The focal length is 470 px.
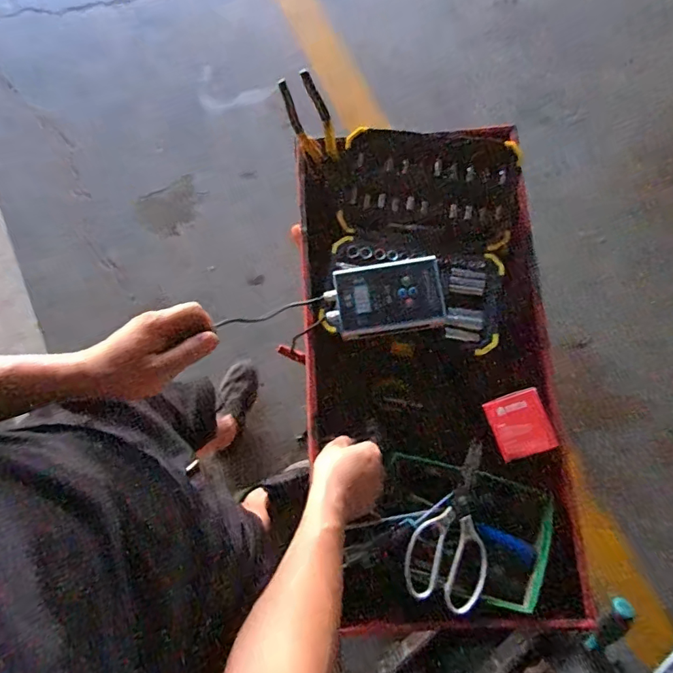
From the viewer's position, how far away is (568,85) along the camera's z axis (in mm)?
1546

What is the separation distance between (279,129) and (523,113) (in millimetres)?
848

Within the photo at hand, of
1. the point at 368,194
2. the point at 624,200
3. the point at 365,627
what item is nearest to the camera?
the point at 365,627

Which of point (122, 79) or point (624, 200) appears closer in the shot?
point (624, 200)

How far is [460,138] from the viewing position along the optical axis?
68.0 cm

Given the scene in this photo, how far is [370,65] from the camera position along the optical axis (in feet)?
5.779

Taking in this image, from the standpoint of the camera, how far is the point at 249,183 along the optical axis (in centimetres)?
150.6

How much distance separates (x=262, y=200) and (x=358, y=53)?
0.781 metres

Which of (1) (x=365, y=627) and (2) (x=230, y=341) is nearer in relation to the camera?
(1) (x=365, y=627)

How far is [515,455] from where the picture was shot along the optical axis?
1.992 feet

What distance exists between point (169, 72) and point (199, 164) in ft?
1.422

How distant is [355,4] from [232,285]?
1.204 metres

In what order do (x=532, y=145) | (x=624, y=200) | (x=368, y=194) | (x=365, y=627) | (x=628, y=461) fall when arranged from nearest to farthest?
1. (x=365, y=627)
2. (x=368, y=194)
3. (x=628, y=461)
4. (x=624, y=200)
5. (x=532, y=145)

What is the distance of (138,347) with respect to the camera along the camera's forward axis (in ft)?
1.405

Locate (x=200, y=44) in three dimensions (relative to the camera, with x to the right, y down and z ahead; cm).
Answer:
(-49.6, -107.8, 170.8)

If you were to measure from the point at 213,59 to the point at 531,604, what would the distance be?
1.865 m

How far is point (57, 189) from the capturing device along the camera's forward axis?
1644 mm

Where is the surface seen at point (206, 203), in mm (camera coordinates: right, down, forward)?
(-421, -435, 1524)

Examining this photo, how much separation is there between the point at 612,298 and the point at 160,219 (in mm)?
1427

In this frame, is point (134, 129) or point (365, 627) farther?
point (134, 129)

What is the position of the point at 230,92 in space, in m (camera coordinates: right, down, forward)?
(-0.369, -0.862, 1.637)

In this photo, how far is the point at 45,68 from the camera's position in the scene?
5.579ft

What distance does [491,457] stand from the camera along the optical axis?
61.6cm
